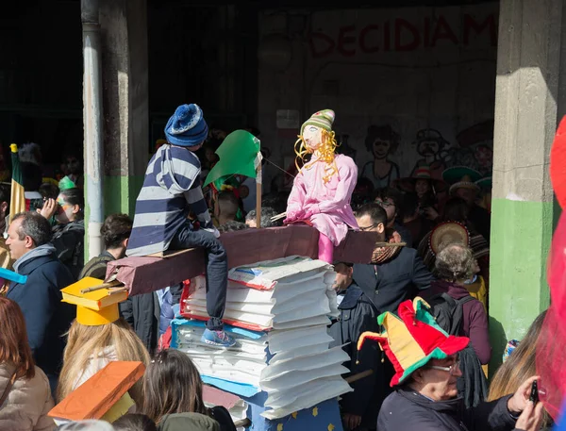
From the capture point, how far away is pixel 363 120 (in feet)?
42.7

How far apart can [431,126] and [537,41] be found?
6.40m

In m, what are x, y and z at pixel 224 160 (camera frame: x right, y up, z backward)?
(-0.34, 0.32, -4.97)

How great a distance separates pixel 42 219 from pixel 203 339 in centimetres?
183

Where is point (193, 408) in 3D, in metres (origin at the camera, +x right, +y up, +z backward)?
(-0.40, -0.87, -3.81)

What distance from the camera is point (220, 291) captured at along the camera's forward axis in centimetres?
452

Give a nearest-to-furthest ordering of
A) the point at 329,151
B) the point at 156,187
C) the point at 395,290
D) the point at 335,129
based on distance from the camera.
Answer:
the point at 156,187, the point at 329,151, the point at 395,290, the point at 335,129

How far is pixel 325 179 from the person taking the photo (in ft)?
17.6

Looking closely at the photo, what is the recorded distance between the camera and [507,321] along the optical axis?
676cm

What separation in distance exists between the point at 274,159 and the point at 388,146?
1767 mm

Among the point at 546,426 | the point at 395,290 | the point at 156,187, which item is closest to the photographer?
the point at 546,426

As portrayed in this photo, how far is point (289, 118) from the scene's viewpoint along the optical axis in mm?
13078

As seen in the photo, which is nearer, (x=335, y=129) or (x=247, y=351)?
(x=247, y=351)

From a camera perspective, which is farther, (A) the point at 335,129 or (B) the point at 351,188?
(A) the point at 335,129

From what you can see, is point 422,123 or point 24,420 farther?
point 422,123

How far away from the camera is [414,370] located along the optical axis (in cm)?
392

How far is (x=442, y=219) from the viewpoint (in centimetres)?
864

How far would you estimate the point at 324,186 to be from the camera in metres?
5.38

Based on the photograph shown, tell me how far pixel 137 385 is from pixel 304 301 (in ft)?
3.63

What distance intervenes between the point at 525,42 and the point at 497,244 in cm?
161

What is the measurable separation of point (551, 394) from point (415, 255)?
382 cm

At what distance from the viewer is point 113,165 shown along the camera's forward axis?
291 inches

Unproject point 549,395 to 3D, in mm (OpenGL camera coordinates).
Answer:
(865, -585, -2748)
